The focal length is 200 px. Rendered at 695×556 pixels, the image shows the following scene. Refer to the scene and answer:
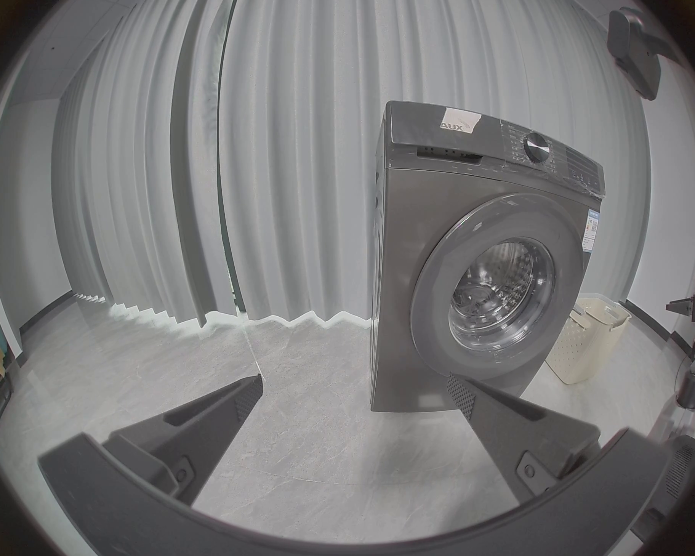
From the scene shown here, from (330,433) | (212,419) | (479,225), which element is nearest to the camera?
(212,419)

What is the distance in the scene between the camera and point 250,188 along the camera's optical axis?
836 millimetres

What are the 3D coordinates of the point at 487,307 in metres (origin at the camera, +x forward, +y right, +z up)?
(0.523, 0.427, -0.091)

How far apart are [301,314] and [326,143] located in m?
0.900

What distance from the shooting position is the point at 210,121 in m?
0.642

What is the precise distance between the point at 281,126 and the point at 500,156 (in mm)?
857

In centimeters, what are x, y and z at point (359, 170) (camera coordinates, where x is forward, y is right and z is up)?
(78.5, 5.1, 46.2)

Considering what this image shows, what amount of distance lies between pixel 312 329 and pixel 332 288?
0.247 m

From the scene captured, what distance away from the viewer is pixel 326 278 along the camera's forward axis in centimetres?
101.5

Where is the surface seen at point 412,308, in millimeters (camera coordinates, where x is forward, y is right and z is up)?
(373, 126, -59)

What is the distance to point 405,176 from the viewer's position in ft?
0.998

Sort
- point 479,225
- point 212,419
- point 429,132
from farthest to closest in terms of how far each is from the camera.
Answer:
point 479,225
point 429,132
point 212,419

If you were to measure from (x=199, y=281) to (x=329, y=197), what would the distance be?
2.676ft

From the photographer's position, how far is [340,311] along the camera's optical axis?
3.667 feet

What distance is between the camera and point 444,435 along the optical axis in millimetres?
490

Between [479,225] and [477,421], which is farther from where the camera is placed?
[479,225]

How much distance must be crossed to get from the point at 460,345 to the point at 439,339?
0.074 metres

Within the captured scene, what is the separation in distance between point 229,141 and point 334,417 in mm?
1205

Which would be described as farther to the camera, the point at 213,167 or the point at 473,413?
the point at 213,167

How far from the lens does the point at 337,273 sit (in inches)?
40.20

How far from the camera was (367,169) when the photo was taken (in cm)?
77.9

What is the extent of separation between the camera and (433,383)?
0.502 meters

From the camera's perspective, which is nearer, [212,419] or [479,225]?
[212,419]
